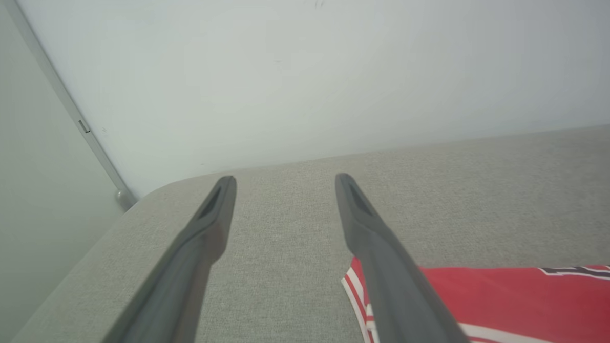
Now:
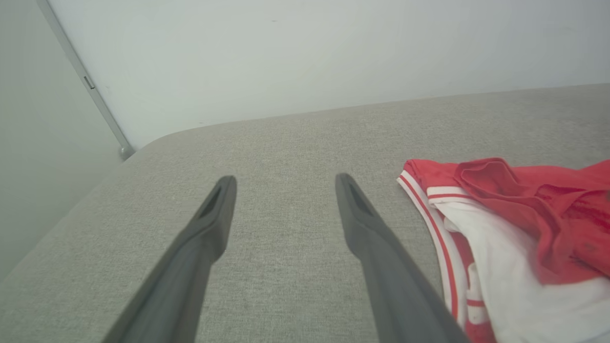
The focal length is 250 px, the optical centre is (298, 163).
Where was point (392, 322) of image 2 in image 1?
on the gripper
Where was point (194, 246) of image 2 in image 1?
on the gripper
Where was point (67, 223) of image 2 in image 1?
[50, 316]
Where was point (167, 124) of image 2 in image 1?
[166, 166]
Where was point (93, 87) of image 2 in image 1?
[89, 131]
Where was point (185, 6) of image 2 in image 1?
[184, 49]
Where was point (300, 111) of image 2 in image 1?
[307, 151]
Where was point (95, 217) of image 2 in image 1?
[79, 312]
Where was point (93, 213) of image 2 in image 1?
[78, 304]
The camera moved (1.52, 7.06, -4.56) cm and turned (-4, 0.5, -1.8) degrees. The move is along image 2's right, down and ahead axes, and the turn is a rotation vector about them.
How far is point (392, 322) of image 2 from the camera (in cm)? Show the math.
In image 1: it moves with the camera, so can't triangulate
Depth by eye ~ 5.7 cm
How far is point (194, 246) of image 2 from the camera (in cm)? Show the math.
In image 1: it moves with the camera, so can't triangulate
Depth by eye ~ 7.4 cm
